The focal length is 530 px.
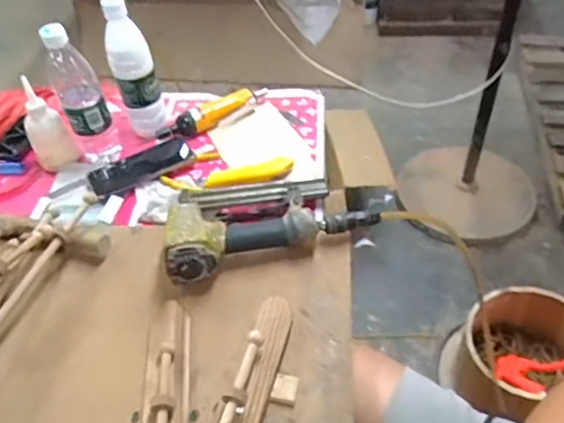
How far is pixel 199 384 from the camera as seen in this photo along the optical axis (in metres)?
0.577

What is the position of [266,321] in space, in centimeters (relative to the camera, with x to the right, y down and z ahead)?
(-1.8, 12.5, 60.6)

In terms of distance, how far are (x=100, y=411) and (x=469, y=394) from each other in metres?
0.570

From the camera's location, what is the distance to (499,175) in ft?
4.825

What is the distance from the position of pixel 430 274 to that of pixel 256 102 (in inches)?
29.21

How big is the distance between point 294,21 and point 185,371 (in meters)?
1.483

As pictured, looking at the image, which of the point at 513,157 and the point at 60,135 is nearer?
the point at 60,135

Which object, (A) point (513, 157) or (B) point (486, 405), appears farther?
(A) point (513, 157)

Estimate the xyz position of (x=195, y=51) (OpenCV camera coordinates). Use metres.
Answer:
(-0.325, -0.597, 1.995)

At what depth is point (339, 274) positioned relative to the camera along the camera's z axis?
67.3cm

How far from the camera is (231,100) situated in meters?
0.894

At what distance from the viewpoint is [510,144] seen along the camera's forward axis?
5.067ft

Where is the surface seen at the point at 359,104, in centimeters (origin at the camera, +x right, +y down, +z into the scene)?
(26.2, -36.0, 180.0)

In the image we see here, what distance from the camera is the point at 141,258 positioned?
68.8cm

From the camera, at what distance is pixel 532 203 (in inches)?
58.05

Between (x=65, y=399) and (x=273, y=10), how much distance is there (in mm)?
1529

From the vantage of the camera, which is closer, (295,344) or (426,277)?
(295,344)

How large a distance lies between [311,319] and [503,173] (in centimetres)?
105.8

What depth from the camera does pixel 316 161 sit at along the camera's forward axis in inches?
31.92

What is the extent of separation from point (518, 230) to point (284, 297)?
3.317 ft

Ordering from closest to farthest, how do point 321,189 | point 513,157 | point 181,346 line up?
point 181,346 → point 321,189 → point 513,157

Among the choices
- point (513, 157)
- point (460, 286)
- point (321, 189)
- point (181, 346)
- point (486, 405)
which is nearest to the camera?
point (181, 346)

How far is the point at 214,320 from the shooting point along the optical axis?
0.630 metres
